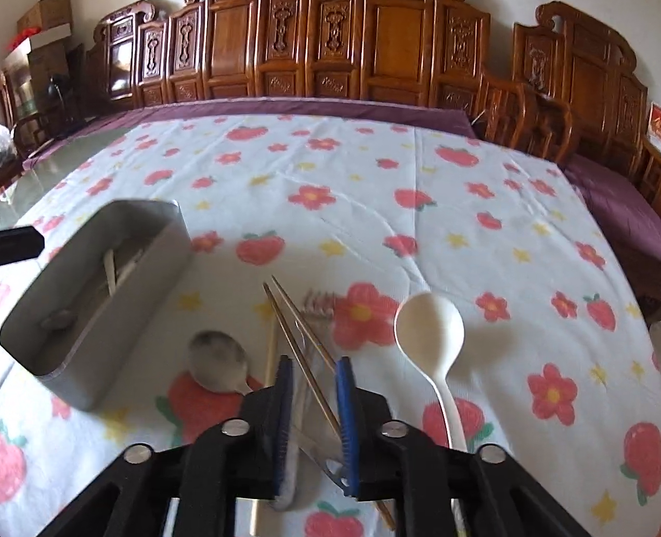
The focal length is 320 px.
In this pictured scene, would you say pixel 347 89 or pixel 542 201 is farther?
pixel 347 89

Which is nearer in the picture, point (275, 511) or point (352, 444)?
point (352, 444)

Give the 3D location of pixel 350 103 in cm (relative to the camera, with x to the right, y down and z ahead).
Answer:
(8.0, -60.9, 106.9)

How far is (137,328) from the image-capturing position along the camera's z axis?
23.0 centimetres

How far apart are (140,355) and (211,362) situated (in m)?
0.071

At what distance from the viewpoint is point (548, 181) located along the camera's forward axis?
0.471 m

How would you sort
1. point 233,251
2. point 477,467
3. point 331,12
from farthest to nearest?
1. point 331,12
2. point 233,251
3. point 477,467

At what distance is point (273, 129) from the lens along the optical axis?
0.568 metres

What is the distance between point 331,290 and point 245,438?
0.209 metres

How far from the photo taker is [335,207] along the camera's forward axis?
37.1cm

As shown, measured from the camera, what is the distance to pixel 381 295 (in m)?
0.274

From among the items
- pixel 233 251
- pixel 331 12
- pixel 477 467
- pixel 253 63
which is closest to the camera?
pixel 477 467

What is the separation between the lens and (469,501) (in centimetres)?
5.9

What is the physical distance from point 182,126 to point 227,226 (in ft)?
1.507

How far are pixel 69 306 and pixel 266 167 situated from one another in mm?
321

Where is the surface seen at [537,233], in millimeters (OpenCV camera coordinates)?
(269, -50, 352)

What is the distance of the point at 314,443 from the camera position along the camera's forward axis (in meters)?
0.183

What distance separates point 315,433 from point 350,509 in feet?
0.183

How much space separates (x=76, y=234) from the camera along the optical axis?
0.844ft

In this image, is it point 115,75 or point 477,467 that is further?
point 115,75

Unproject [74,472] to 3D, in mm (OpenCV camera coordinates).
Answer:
(-189, 148, 142)

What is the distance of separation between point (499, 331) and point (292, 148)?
1.333 ft

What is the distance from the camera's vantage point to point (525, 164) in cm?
51.3
